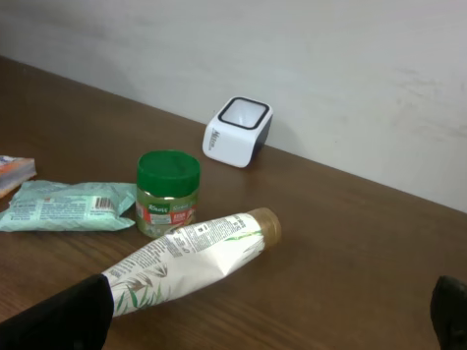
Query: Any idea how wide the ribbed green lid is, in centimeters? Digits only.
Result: 6.2
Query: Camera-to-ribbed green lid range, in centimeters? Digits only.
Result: 33.3
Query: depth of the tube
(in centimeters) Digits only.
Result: 30.3
